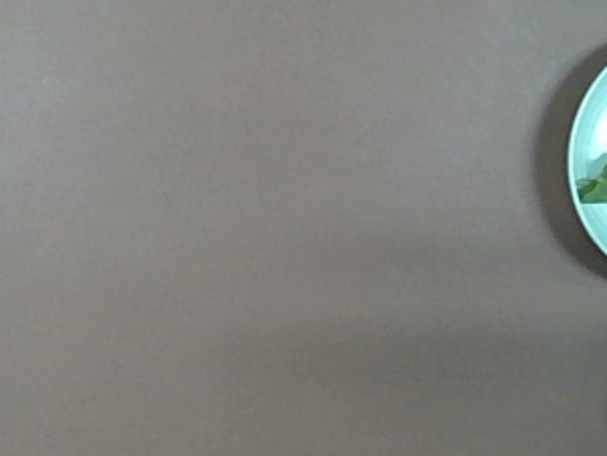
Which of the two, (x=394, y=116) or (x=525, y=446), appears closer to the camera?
(x=394, y=116)

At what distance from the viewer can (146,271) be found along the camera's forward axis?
0.587 m

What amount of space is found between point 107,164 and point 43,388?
17.9 centimetres

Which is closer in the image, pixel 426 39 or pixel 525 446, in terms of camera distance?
pixel 426 39

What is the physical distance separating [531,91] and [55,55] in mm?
363

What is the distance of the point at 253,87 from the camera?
1.939 ft

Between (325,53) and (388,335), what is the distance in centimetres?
22.2

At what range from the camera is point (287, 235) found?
605mm

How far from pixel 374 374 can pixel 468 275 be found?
0.347 feet

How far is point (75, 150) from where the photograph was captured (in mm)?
571

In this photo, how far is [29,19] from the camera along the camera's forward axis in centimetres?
55.7

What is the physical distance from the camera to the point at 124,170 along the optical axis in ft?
1.897

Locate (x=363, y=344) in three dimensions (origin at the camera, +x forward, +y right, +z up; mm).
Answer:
(622, 44, -89)

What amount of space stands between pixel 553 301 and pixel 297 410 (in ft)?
0.711

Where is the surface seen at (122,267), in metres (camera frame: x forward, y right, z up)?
(0.584, -0.138, -0.030)

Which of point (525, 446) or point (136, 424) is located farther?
point (525, 446)

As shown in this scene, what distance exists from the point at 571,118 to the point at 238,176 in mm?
260

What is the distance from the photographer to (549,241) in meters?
0.642

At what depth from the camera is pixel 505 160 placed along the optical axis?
0.631 m

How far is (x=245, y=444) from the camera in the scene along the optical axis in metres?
0.611

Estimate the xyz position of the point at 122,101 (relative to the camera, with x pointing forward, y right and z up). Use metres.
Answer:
(0.574, -0.137, 0.095)
